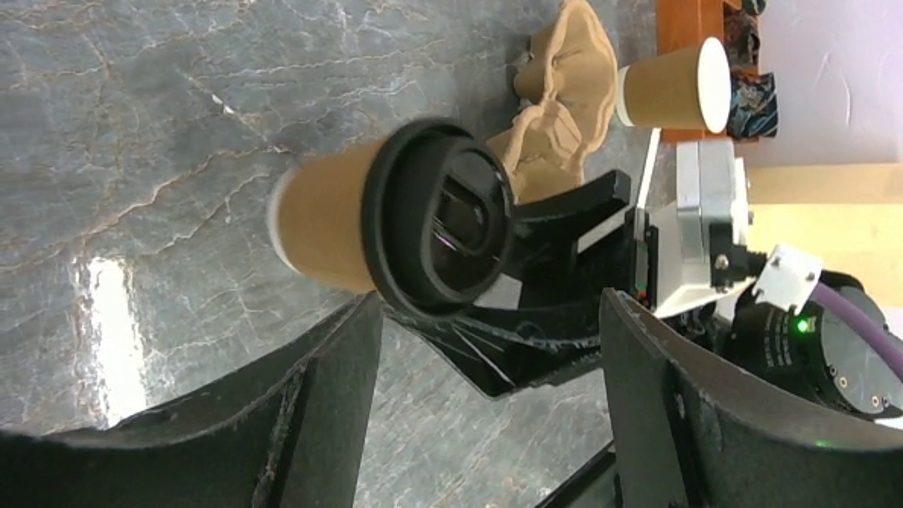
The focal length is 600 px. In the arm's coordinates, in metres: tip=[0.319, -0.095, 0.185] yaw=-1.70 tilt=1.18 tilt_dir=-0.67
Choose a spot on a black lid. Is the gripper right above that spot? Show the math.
Black lid: pixel (437, 200)
Where the gripper would land: (176, 281)
Offset right in the image ≈ 0.044 m
Offset up in the image ≈ 0.032 m
Image right, in the arm's axes = (cos(yaw), sin(yaw)) = (cos(-1.70), sin(-1.70)) = (-0.129, -0.992)
Image up, in the arm's axes = (-sin(yaw), cos(yaw)) = (0.992, -0.129)
Move = offset right · image right + offset up · image up = 0.044 · (-0.129, -0.992) + 0.032 · (0.992, -0.129) = (0.026, -0.048) m
New position = tip + move = (0.319, -0.095) + (0.026, -0.048) = (0.345, -0.143) m
Distance to move = √(0.026² + (-0.048)²) = 0.055 m
Lined up (within 0.02 m)? 0.055 ≥ 0.02, so no
